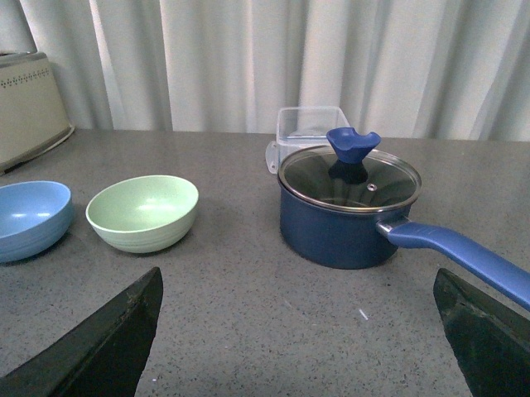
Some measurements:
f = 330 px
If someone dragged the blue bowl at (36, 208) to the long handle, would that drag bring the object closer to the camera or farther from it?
closer
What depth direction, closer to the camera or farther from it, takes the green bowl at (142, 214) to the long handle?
closer
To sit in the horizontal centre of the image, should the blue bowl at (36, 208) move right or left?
right
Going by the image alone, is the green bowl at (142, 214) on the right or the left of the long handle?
left
